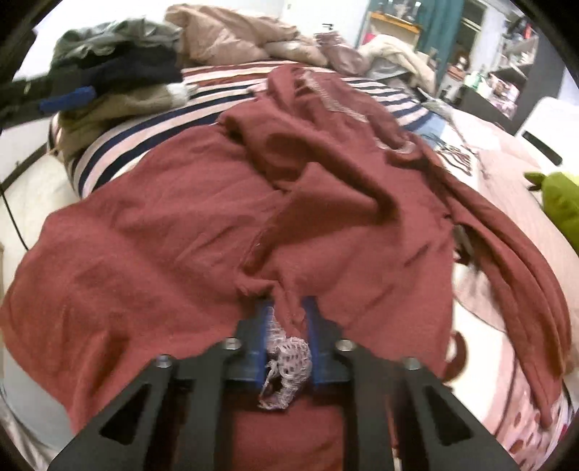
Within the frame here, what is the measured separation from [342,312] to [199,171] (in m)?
0.162

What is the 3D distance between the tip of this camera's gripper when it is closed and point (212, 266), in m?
0.051

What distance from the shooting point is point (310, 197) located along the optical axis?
0.437ft

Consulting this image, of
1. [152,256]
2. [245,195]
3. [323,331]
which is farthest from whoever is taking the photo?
[245,195]

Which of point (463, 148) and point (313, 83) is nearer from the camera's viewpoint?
point (313, 83)

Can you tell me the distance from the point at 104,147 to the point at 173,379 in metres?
0.320

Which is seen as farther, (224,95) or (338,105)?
(224,95)

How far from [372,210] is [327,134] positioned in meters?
0.173

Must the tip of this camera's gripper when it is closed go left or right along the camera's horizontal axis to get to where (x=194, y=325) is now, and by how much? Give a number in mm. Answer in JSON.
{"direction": "left", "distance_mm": 53}

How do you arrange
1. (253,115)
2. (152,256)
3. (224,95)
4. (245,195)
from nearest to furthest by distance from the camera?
1. (152,256)
2. (245,195)
3. (253,115)
4. (224,95)

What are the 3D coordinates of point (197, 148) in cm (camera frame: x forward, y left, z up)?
(19.5, 8.7, 9.8)

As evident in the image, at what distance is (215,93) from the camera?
359mm

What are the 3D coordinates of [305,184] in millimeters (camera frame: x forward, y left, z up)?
(132, -13, 38)

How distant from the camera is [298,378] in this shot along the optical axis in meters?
0.084

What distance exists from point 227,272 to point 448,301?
0.155m

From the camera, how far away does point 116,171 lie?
0.617 ft

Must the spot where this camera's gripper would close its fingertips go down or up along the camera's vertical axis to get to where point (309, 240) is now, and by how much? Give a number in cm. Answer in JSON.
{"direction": "up", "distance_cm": 4.0}

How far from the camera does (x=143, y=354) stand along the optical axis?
9.5cm

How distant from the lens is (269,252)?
0.455 feet

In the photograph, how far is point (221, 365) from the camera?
6.9cm

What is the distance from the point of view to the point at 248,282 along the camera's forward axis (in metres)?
0.126

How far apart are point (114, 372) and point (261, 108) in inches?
9.87

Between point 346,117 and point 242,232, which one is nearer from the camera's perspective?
point 242,232

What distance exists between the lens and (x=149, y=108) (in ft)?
0.826

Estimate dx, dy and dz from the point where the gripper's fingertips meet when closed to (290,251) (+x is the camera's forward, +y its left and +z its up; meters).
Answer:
(0.007, -0.002, 0.033)

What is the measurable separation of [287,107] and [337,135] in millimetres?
76

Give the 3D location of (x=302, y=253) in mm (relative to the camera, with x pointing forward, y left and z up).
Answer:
(135, -11, -4)
